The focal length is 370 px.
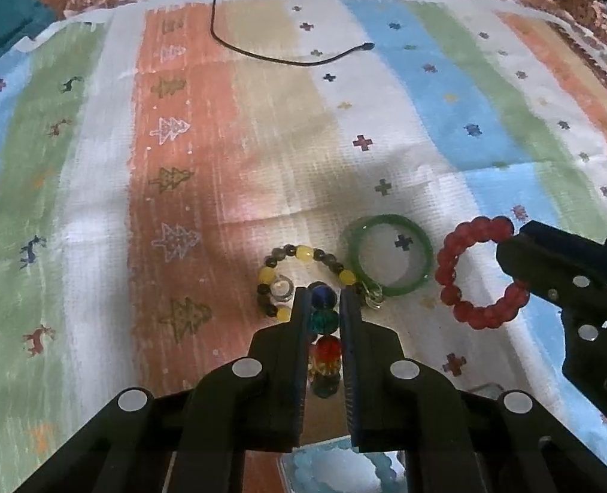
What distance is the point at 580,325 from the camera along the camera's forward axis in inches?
3.65

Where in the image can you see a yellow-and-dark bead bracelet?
[293, 279]

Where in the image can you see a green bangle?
[390,255]

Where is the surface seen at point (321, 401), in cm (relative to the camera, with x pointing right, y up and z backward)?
(1.2, -11.1, -24.7)

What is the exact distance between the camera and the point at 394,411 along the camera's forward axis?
0.071 m

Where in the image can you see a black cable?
(257, 56)

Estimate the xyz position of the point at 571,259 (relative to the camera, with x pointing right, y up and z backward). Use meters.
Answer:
(0.110, -0.008, -0.122)

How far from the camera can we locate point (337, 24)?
46.4cm

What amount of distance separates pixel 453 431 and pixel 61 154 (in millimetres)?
409

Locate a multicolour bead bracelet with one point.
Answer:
(322, 342)

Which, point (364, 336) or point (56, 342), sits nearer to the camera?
point (364, 336)

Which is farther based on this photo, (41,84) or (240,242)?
(41,84)

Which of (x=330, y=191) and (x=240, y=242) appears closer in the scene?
(x=240, y=242)

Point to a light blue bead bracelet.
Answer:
(342, 473)

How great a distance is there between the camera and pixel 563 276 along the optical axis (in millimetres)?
117

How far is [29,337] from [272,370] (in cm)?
27.7

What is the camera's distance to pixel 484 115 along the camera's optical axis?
398 millimetres

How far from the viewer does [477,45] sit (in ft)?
1.609

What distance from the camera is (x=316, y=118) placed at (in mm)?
370

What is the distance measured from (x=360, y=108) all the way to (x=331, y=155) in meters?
0.080

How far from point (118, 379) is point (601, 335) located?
28.1cm

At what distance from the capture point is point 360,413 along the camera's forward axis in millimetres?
71
